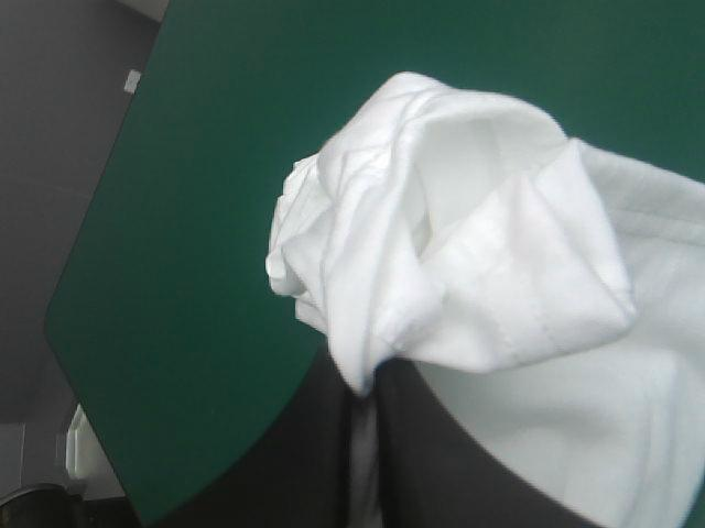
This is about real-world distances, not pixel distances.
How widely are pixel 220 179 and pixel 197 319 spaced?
5.11 inches

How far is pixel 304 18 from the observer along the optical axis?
47.4cm

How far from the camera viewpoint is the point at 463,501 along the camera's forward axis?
0.064 m

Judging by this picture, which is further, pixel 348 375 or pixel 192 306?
pixel 192 306

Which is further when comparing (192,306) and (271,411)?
(192,306)

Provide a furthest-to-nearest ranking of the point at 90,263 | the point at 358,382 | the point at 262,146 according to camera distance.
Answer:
the point at 90,263, the point at 262,146, the point at 358,382

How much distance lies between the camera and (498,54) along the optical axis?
1.100ft

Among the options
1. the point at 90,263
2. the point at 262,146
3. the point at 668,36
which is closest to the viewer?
the point at 668,36

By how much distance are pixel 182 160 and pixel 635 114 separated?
0.427 meters

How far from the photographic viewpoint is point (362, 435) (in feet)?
0.341

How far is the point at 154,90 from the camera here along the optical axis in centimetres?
63.5

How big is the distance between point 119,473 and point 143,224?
245 mm

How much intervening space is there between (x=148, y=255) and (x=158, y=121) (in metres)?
0.157

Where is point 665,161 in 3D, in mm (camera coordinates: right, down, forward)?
(149, -37, 260)

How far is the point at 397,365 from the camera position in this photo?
0.341ft

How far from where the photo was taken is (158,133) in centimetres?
60.8

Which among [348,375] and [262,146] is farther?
[262,146]

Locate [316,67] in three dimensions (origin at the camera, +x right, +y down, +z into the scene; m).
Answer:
(-0.029, -0.141, 0.449)

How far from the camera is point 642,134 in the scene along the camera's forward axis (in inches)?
10.60

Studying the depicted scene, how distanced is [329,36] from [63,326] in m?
0.478

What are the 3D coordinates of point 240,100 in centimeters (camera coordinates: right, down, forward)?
(-10.4, -13.0, 51.3)

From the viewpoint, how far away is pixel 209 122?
541 mm

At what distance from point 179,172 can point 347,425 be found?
1.674 feet
